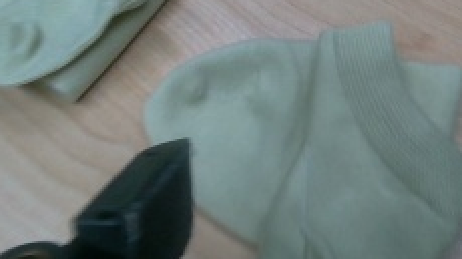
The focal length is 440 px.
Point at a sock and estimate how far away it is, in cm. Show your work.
Pixel: (332, 171)
Endpoints: (230, 228), (459, 98)
Size in pixels = sqrt((459 - 230)^2 + (228 - 98)^2) = 263 px
True size: about 8.3 cm
Distance from the camera = focal length * true size / size in pixels = 440 * 8.3 / 263 = 13.9 cm
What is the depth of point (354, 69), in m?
0.14
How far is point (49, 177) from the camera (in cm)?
14.6
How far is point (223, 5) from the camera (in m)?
0.17
